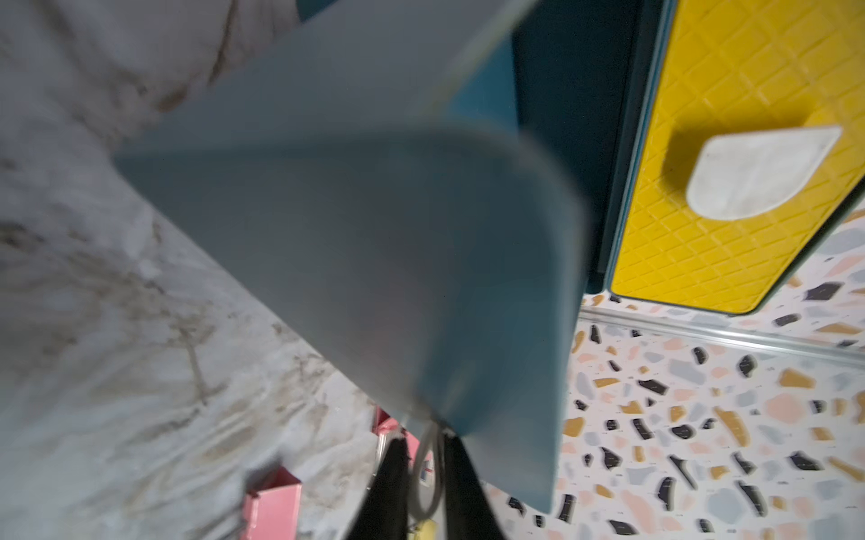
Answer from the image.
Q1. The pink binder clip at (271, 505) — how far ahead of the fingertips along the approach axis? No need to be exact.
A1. about 3 centimeters

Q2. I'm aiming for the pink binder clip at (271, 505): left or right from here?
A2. left

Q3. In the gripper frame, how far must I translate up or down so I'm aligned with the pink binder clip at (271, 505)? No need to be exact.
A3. 8 centimeters down

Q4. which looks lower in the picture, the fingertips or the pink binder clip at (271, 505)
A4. the pink binder clip at (271, 505)

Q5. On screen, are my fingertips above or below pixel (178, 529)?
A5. above

